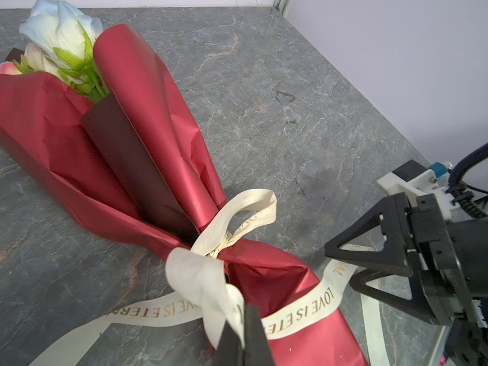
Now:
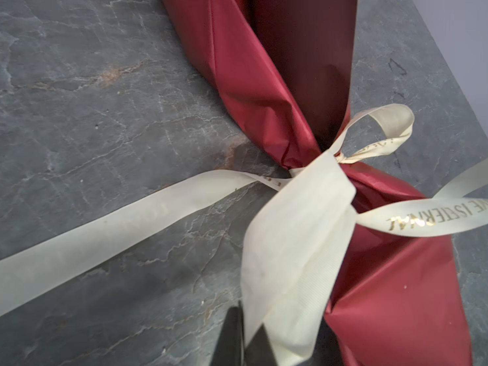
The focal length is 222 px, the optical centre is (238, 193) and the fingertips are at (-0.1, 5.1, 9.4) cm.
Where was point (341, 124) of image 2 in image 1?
[197, 235]
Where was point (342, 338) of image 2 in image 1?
out of view
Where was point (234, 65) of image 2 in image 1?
[98, 223]
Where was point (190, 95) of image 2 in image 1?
[83, 236]
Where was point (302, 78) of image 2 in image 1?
[157, 211]
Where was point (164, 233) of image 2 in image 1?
out of view
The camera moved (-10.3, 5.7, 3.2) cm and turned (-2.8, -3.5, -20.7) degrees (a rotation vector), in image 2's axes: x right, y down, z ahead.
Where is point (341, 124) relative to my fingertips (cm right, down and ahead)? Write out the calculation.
Same point in image 1: (197, 235)
Lens distortion: small
Without the rotation = (197, 235) rotated by (2.8, 3.5, 20.7) degrees = (201, 209)
Parallax in x = 201 − 341 = -140 px
Pixels from centre = 201 − 238 = -37 px
Depth = (focal length × move right − pixels from centre × move ahead) / parallax = (222 × (-10.3) − (-37) × 3.2) / (-140) = (-2286.6 − (-118.4)) / (-140) = -2168.2 / (-140) = 15.5 cm
Right of the camera ≈ 7.2 cm
Down from the camera ≈ -4.4 cm
From the fingertips = (right, down, depth) − fingertips = (7.2, -4.4, 15.5) − (-0.1, 5.1, 9.4) = (7.3, -9.5, 6.1) cm
If I closed now, would that point be between the fingertips? no
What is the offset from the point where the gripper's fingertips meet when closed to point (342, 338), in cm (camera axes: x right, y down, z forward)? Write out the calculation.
Same point in image 1: out of view, so can't triangulate
Depth by eye ≈ 12.2 cm
Right of the camera ≈ 5.7 cm
Down from the camera ≈ 7.5 cm
From the fingertips = (right, down, depth) − fingertips = (5.7, 7.5, 12.2) − (-0.1, 5.1, 9.4) = (5.8, 2.4, 2.8) cm
If I closed now, would that point be between the fingertips? no
